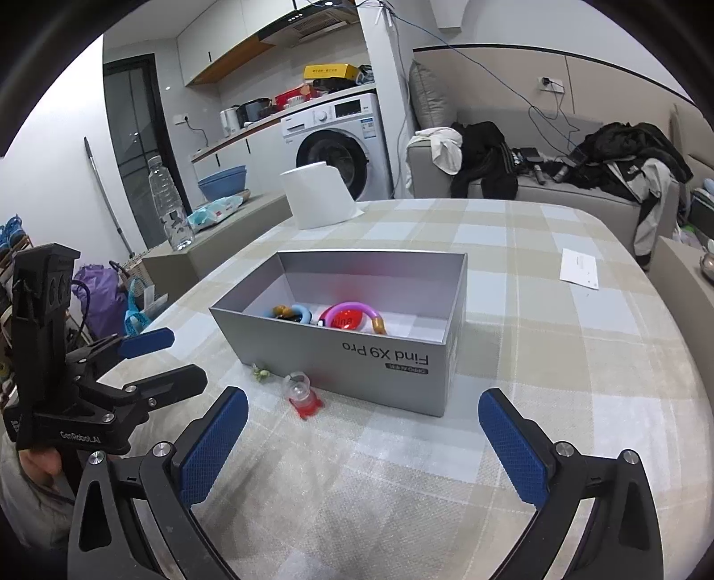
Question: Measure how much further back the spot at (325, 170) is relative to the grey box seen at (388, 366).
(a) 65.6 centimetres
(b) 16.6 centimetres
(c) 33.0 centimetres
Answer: c

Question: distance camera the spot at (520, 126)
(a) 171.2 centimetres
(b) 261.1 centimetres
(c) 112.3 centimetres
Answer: c

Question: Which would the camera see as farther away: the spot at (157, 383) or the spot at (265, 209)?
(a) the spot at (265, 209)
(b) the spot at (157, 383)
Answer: a

